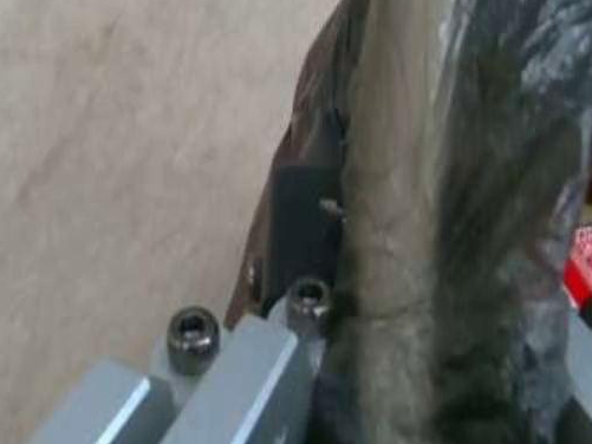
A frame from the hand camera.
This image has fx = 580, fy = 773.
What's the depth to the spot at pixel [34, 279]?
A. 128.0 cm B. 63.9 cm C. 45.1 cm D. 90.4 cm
C.
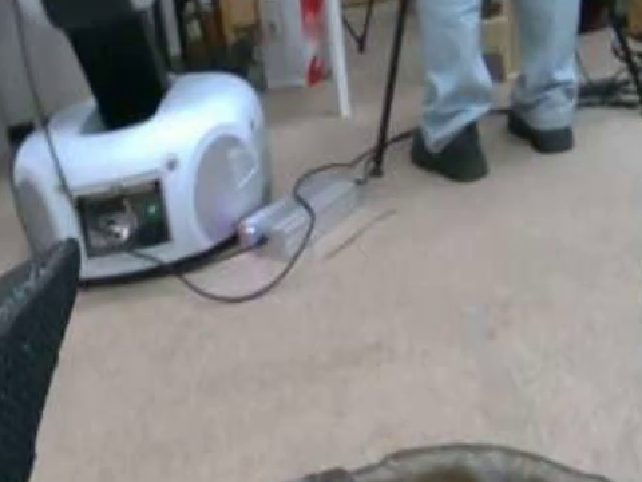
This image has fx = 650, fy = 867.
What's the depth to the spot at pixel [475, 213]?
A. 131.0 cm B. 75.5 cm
A.
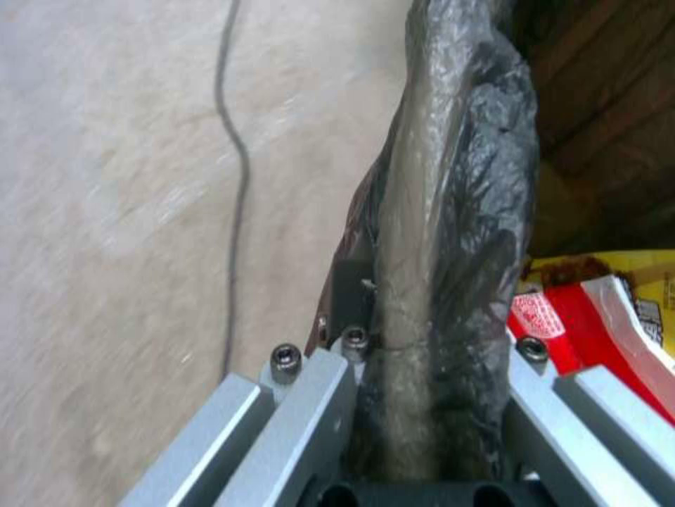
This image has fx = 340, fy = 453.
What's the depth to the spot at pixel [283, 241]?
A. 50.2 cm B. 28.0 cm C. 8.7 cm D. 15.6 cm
A.
